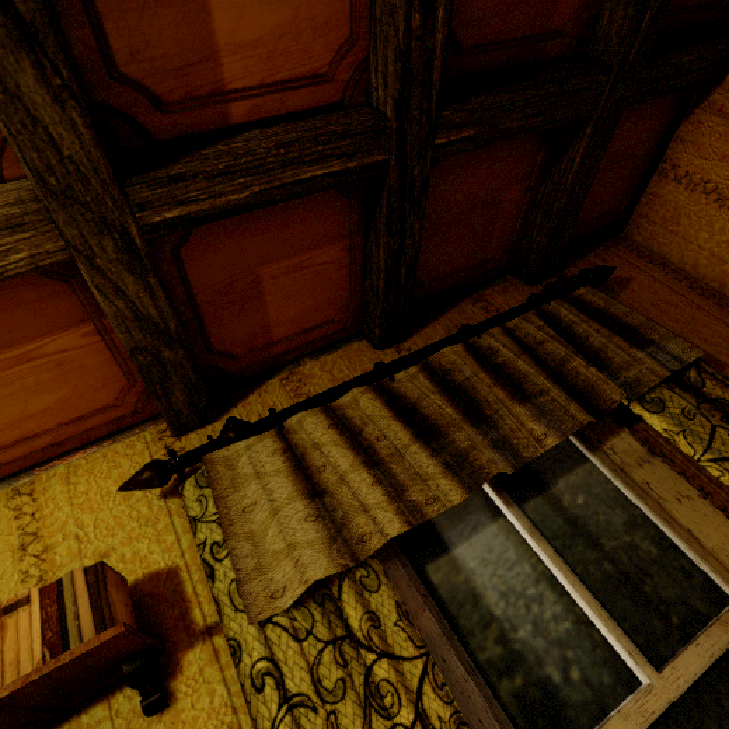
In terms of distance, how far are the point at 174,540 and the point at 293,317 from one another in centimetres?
84

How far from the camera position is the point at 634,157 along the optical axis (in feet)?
7.02

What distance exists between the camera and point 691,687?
118 cm

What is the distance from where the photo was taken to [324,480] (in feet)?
4.13

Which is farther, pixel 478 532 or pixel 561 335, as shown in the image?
pixel 561 335

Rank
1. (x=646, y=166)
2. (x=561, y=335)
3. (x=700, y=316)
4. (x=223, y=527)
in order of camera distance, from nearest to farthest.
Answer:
1. (x=223, y=527)
2. (x=561, y=335)
3. (x=700, y=316)
4. (x=646, y=166)

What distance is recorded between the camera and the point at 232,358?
1.64 m

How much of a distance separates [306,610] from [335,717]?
23 centimetres

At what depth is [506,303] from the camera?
2095mm

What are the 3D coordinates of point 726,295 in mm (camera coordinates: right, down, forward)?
(1706, -322, 2162)

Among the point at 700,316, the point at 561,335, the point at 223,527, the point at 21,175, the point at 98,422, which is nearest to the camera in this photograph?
the point at 21,175

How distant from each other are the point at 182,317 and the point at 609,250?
7.02 ft

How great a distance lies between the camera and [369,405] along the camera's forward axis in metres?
1.42

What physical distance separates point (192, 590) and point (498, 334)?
4.29ft

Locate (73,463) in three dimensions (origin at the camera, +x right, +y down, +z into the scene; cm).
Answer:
(-99, 34, 150)

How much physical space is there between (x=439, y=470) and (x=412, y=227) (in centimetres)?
79

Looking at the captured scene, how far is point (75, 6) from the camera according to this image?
842 millimetres

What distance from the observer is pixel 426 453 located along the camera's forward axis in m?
1.33

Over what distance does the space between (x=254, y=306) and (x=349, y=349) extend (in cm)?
49

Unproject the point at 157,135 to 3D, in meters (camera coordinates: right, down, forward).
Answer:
(-0.48, -0.53, 1.05)

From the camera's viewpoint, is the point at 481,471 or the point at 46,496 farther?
the point at 46,496

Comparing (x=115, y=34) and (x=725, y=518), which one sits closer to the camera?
(x=115, y=34)

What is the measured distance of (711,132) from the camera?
1.99m
